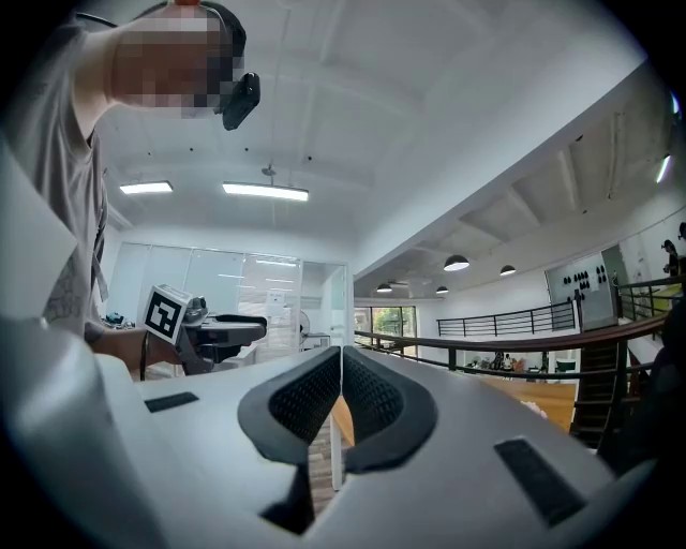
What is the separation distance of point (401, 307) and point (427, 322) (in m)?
1.566

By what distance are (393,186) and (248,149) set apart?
2380 millimetres

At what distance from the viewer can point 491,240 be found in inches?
169.08

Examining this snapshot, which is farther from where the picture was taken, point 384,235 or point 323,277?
point 323,277

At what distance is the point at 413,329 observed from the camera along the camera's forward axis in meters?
7.175

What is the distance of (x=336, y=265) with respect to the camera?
3308 mm

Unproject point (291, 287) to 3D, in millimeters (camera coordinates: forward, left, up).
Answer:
(2846, 974, -300)

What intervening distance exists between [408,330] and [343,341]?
5.325 metres

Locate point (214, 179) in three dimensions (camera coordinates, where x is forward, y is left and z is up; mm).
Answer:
(2381, 2499, 1767)

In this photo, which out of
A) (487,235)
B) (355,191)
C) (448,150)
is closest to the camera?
(448,150)

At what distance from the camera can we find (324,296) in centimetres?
341.1

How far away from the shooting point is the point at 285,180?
8.805 ft

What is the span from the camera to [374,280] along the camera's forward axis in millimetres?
6234

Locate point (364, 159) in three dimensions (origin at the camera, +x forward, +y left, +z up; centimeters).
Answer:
(237.2, -33.4, 186.0)

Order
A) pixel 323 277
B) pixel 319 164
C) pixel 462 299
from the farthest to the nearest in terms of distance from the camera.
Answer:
pixel 462 299 > pixel 323 277 > pixel 319 164

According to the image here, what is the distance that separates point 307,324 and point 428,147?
3.429 m

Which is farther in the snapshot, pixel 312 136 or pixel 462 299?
pixel 462 299

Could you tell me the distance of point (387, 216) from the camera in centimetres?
236.9

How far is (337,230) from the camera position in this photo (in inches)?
139.52

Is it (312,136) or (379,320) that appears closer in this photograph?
(312,136)

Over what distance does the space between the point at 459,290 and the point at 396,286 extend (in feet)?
11.651

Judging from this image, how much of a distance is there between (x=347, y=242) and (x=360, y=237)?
0.337m

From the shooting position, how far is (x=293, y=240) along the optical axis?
3176 mm
